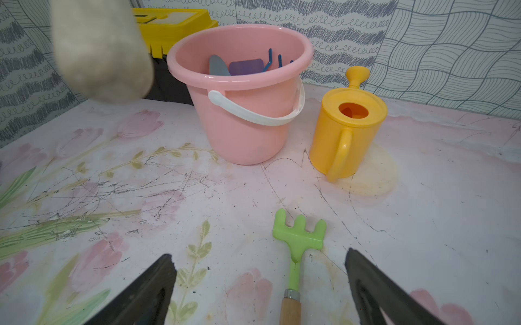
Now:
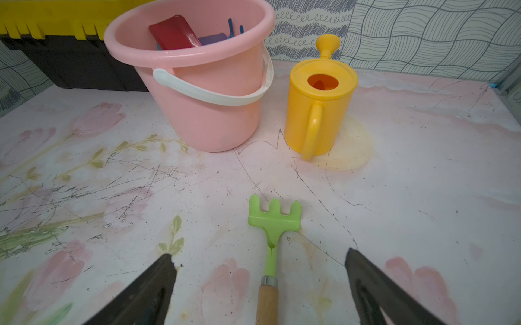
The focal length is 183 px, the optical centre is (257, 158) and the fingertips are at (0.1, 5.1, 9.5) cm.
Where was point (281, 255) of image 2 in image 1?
[304, 271]
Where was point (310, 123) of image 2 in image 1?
[339, 147]
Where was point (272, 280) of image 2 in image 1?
[295, 294]
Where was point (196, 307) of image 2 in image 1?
[220, 310]
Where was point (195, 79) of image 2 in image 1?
[240, 100]
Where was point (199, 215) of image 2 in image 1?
[226, 222]
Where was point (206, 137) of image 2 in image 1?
[238, 151]
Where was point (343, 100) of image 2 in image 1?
[372, 129]
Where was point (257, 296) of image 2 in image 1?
[280, 308]
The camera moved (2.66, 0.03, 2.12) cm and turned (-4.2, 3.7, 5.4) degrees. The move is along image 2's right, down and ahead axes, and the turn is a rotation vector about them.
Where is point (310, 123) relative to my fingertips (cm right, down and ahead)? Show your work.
Same point in image 1: (339, 147)
Lens distortion: small
With the camera's turn undone = (339, 147) rotated by (4.2, -3.7, -5.4) degrees = (324, 127)
Disparity in x = 324 - 310 = 14 px
Pixels from centre = 324 - 257 = 67 px
Depth = (focal length * move right - pixels from centre * move ahead) / disparity = (183 * 2.66 - 67 * 2.12) / 14 = (486.78 - 142.04) / 14 = 344.74 / 14 = 24.6 cm
Right of the camera ≈ 7.0 cm
Down from the camera ≈ -4.5 cm
Offset = (right, down, depth) - fingertips = (7.0, -4.5, 24.6) - (0.1, 5.1, 9.5) = (6.9, -9.6, 15.1) cm
Would closing now pinch that exact spot? no
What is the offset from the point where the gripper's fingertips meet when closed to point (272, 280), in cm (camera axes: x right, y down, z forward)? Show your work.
Same point in image 1: (295, 294)
Lens distortion: small
With the camera's turn undone = (295, 294) rotated by (4.2, -3.7, -5.4) degrees = (293, 269)
Disparity in x = 293 - 272 = 21 px
Pixels from centre = 293 - 257 = 36 px
Depth = (focal length * move right - pixels from centre * move ahead) / disparity = (183 * 2.66 - 36 * 2.12) / 21 = (486.78 - 76.32) / 21 = 410.46 / 21 = 19.5 cm
Right of the camera ≈ 1.6 cm
Down from the camera ≈ 12.1 cm
Offset = (right, down, depth) - fingertips = (1.6, 12.1, 19.5) - (0.1, 5.1, 9.5) = (1.5, 7.0, 10.0) cm
Would closing now pinch that exact spot? no
